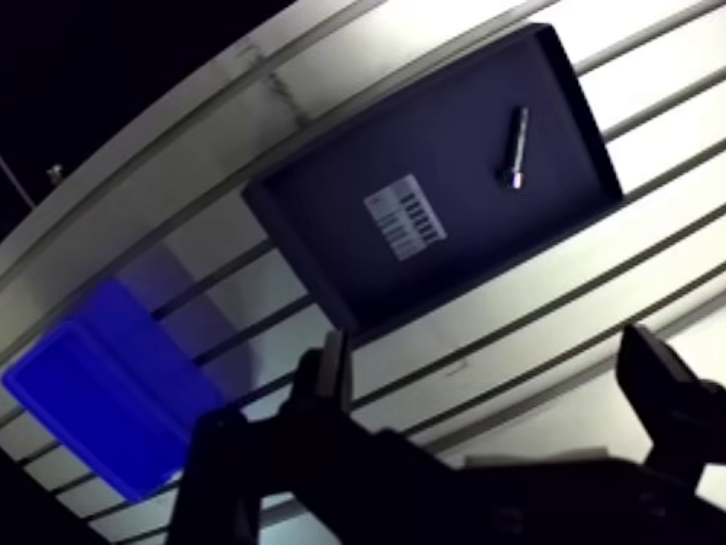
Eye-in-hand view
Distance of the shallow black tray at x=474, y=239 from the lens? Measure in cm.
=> 37cm
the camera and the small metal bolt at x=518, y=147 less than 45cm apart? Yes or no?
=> yes
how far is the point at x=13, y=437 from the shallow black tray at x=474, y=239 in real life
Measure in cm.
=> 49cm
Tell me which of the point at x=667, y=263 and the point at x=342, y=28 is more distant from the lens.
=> the point at x=667, y=263
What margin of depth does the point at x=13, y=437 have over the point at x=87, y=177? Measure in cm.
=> 12cm
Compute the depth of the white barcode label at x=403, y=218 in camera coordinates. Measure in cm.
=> 36cm
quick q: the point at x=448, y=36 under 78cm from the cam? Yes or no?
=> yes
